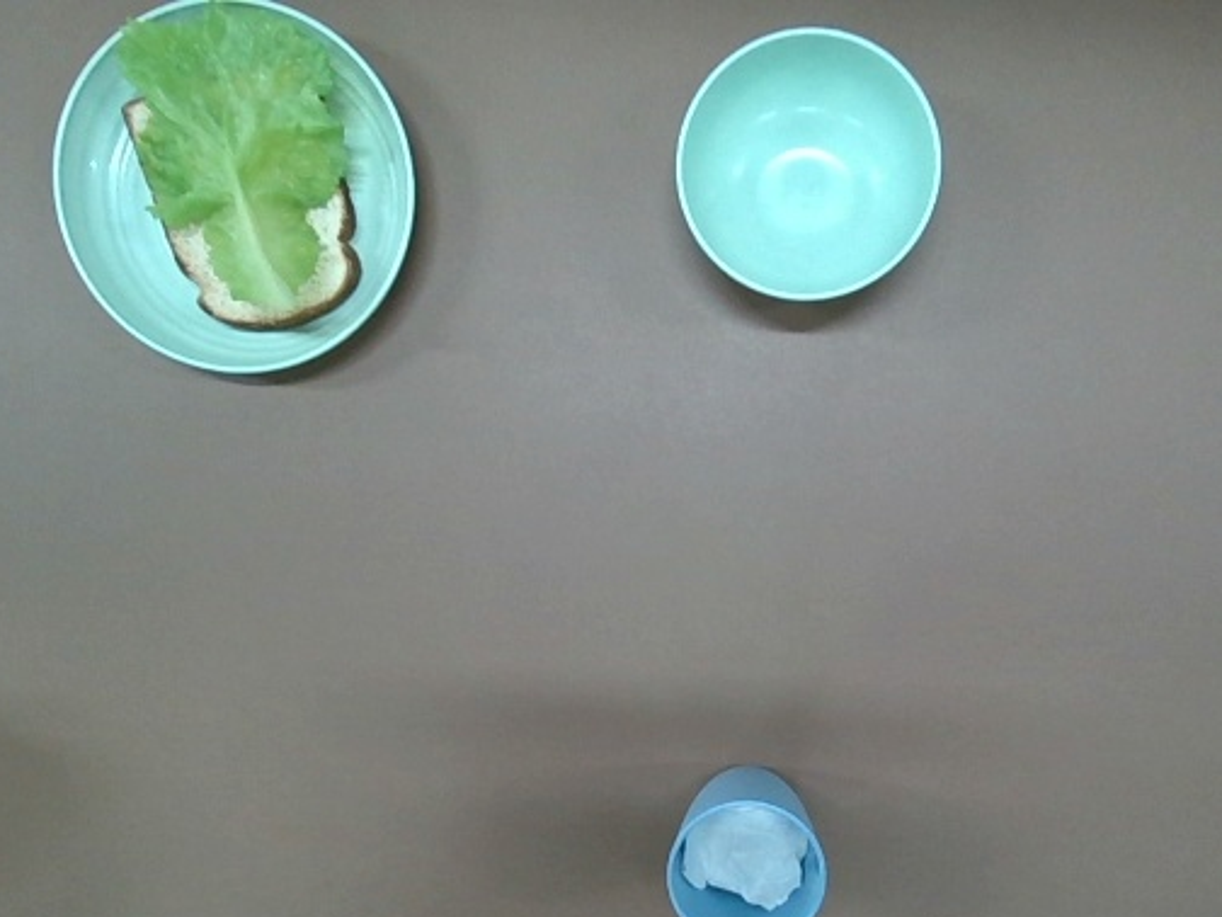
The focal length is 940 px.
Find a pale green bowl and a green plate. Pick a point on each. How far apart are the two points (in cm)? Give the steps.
Pale green bowl: pixel (806, 166), depth: about 52.0 cm
Green plate: pixel (103, 270), depth: about 52.8 cm
Offset in the image plane: about 40.2 cm
Depth offset = 52.8 - 52.0 = 0.8 cm
Straight-line distance = sqrt(offset in the image plane^2 + depth offset^2) = sqrt(40.2^2 + 0.8^2) = 40.2 cm
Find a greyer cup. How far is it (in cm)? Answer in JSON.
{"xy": [752, 859], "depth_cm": 51.3}
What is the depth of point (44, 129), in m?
0.54
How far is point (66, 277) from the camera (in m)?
0.55
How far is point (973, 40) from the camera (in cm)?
51.9
